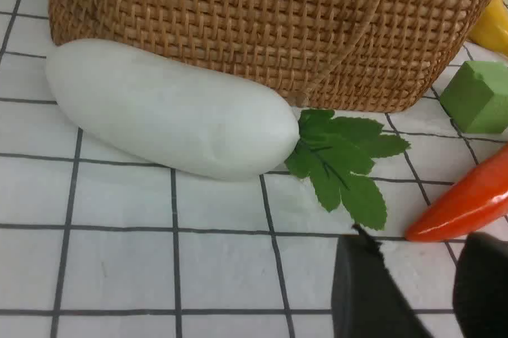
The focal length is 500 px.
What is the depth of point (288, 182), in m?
0.29
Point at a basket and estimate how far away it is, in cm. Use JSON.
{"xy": [327, 15], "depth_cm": 25.5}
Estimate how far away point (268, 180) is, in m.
0.29
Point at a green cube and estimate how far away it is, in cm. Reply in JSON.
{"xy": [486, 95], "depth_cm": 32.3}
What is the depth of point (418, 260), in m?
0.27
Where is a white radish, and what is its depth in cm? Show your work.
Location: (192, 118)
Opposite edges: (154, 162), (183, 63)
Span in pixels = √((183 - 154)² + (162 - 63)²) = 103 px
True span ≈ 5.4 cm
Distance from the camera = focal length · true span / span in pixels = 500 · 5.4 / 103 = 26.2 cm
